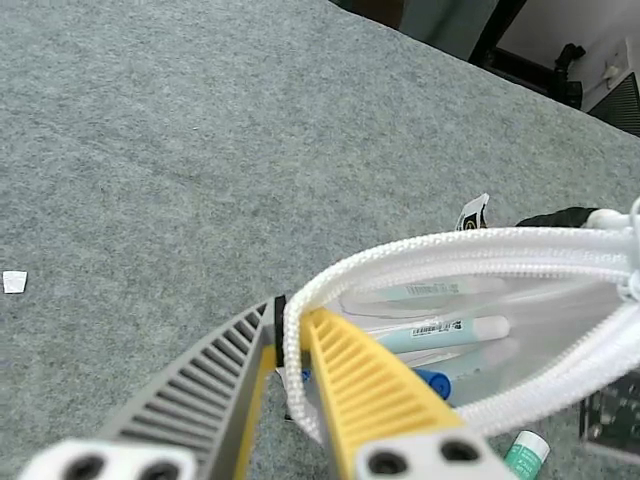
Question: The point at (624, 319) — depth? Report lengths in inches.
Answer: 5.0

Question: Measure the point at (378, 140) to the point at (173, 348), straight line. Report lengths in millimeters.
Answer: 258

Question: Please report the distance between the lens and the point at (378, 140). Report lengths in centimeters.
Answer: 42.5

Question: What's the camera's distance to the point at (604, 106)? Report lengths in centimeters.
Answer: 125.9

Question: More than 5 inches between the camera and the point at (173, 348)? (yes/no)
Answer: yes

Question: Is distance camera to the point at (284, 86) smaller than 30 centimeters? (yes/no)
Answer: no

